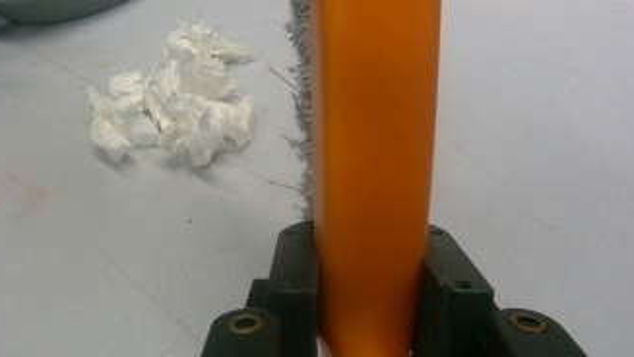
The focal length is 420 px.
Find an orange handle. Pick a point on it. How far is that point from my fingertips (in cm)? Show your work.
Where the fingertips would meet: at (356, 257), depth ≈ 11.2 cm
Orange handle: at (373, 37), depth ≈ 7.4 cm
Forward = object depth - fingertip depth = 7.4 - 11.2 = -3.8 cm
Right of the fingertips ≈ 0.0 cm
Down from the fingertips ≈ -4.1 cm
Straight-line distance = sqrt(forward^2 + right^2 + down^2) = sqrt((-3.8)^2 + 0.0^2 + (-4.1)^2) = 5.6 cm
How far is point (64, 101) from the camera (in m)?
0.331
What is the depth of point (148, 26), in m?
0.385
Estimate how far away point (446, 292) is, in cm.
7.5
